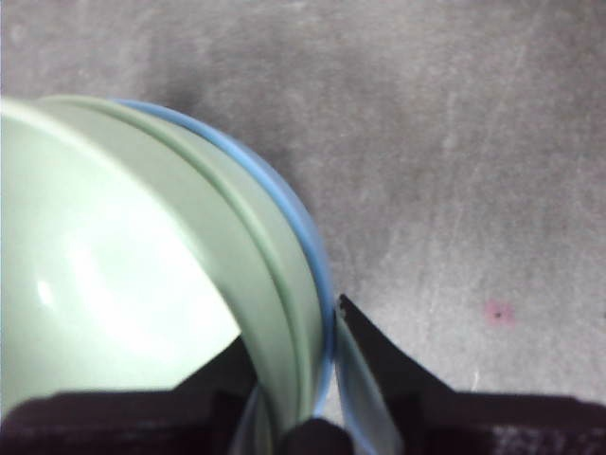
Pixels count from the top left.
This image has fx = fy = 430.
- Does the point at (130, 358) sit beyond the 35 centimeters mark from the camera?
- no
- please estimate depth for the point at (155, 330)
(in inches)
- about 5.8 inches
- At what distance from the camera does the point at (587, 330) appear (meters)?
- about 0.159 meters
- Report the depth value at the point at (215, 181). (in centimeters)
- about 9.3 centimeters
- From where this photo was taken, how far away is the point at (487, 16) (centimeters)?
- about 16.8 centimeters
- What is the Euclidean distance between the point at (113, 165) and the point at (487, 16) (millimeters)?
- about 156 millimeters
